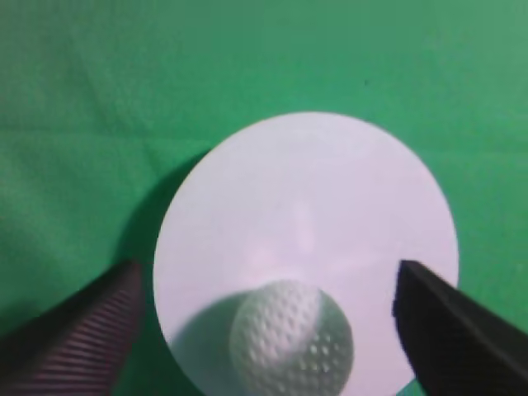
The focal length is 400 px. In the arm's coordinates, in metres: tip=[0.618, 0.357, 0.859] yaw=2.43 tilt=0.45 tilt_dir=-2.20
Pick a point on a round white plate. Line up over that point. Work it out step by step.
Round white plate: at (313, 207)
Where the gripper would land: (274, 270)
Offset right in the picture ≈ 0.016 m
Offset up in the picture ≈ 0.026 m
Picture right, in the arm's axes = (cos(yaw), sin(yaw)) = (cos(2.43), sin(2.43)) = (-0.757, 0.653)
Picture up, in the arm's axes = (-sin(yaw), cos(yaw)) = (-0.653, -0.757)
Move = offset right · picture right + offset up · picture up = 0.016 · (-0.757, 0.653) + 0.026 · (-0.653, -0.757) = (-0.029, -0.009) m
Goal = tip + move = (0.618, 0.357) + (-0.029, -0.009) = (0.589, 0.348) m
Distance to move = √((-0.029)² + (-0.009)²) = 0.030 m
Lined up to begin with (within 0.02 m)? 0.030 ≥ 0.02, so no
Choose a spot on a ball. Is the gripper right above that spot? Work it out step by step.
Ball: at (291, 340)
Where the gripper would land: (274, 270)
Offset right in the picture ≈ 0.006 m
Offset up in the picture ≈ -0.016 m
Picture right, in the arm's axes = (cos(yaw), sin(yaw)) = (cos(2.43), sin(2.43)) = (-0.757, 0.653)
Picture up, in the arm's axes = (-sin(yaw), cos(yaw)) = (-0.653, -0.757)
Move = offset right · picture right + offset up · picture up = 0.006 · (-0.757, 0.653) + (-0.016) · (-0.653, -0.757) = (0.006, 0.016) m
Goal = tip + move = (0.618, 0.357) + (0.006, 0.016) = (0.624, 0.373) m
Distance to move = √(0.006² + 0.016²) = 0.017 m
Lined up (within 0.02 m)? 0.017 < 0.02, so yes
